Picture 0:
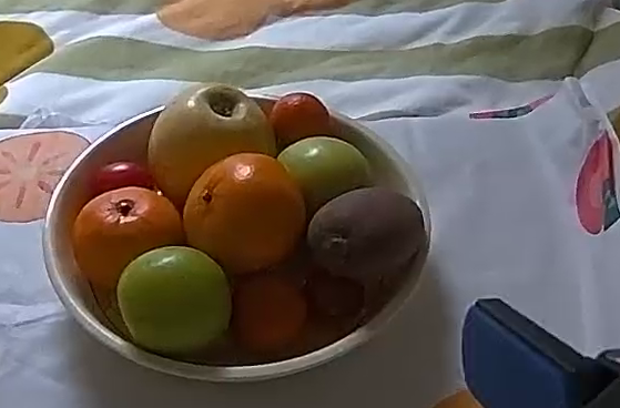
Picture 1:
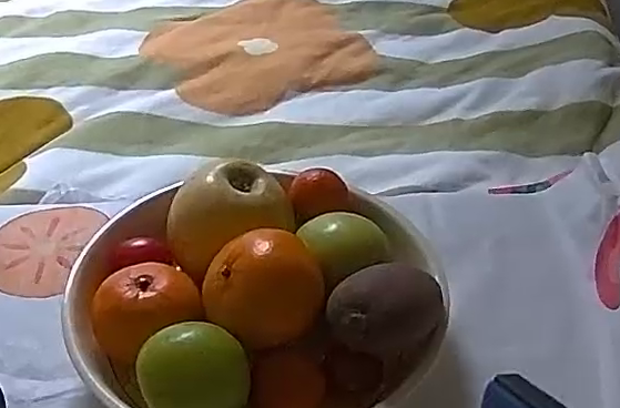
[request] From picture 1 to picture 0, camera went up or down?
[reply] Down.
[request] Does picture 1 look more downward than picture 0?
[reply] No.
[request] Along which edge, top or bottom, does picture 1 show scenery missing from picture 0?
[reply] Top.
